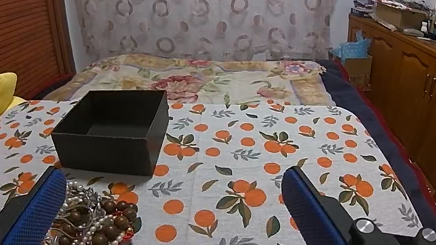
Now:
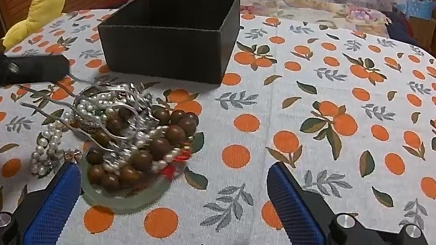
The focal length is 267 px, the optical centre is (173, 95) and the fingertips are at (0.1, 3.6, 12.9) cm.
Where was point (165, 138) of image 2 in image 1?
[114, 225]
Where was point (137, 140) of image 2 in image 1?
[92, 226]
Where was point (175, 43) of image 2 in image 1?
[112, 148]
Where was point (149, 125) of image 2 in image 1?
[100, 215]
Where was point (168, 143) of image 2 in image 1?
[116, 229]
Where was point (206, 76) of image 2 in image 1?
[140, 170]
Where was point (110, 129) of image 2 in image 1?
[73, 221]
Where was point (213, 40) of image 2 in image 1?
[141, 145]
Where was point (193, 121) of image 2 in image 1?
[133, 210]
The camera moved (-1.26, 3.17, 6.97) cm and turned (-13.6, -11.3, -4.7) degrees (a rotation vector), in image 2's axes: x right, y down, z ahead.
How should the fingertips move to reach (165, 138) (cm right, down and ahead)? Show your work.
In image 1: (114, 225)
Lens distortion: too large to triangulate
Depth ~ 17.4 cm
Right of the camera = (x - centre x) * depth / focal length = (165 - 173) * 17.4 / 267 = -0.5 cm
Down from the camera = (y - centre y) * depth / focal length = (138 - 95) * 17.4 / 267 = 2.8 cm
Offset = (right, down, depth) - fingertips = (-0.5, 2.8, 17.4) - (0.1, 3.6, 12.9) = (-0.6, -0.8, 4.5) cm
Between the fingers? no
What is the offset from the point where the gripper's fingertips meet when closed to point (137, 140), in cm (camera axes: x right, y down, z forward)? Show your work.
In image 1: (92, 226)
Lens distortion: too large to triangulate
Depth ~ 17.2 cm
Right of the camera = (x - centre x) * depth / focal length = (137 - 173) * 17.2 / 267 = -2.3 cm
Down from the camera = (y - centre y) * depth / focal length = (140 - 95) * 17.2 / 267 = 2.9 cm
Offset = (right, down, depth) - fingertips = (-2.3, 2.9, 17.2) - (0.1, 3.6, 12.9) = (-2.4, -0.7, 4.3) cm
Between the fingers? no
